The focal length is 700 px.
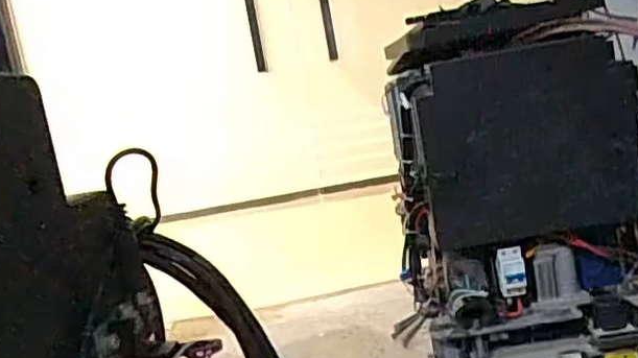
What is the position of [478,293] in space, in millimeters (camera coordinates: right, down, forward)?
(261, 187, 1126)

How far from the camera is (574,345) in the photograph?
1111mm

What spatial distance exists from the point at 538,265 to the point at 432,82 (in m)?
0.355

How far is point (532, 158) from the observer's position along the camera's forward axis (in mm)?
1158

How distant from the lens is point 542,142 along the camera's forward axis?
1143mm

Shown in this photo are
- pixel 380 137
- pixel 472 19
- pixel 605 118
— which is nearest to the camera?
pixel 605 118

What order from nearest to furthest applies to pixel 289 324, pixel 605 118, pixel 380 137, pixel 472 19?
pixel 605 118, pixel 472 19, pixel 289 324, pixel 380 137

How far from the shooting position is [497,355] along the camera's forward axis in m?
1.119

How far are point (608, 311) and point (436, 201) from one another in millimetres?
334

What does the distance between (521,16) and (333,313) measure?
1048 millimetres

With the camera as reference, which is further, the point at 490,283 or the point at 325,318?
the point at 325,318

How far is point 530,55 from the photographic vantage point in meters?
1.104

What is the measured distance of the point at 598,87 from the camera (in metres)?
1.099

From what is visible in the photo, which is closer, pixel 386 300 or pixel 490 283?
pixel 490 283

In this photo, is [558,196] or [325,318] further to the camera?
[325,318]

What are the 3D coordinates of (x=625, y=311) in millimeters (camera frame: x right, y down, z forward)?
(501, 216, 1110)

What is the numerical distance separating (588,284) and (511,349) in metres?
0.188

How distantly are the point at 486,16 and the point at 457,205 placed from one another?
0.334 m

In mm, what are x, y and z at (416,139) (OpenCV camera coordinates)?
(162, -66, 1164)

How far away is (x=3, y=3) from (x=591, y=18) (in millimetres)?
1646

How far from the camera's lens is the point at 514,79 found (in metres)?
1.112

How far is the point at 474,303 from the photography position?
43.94 inches

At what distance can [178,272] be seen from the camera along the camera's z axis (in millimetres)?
329
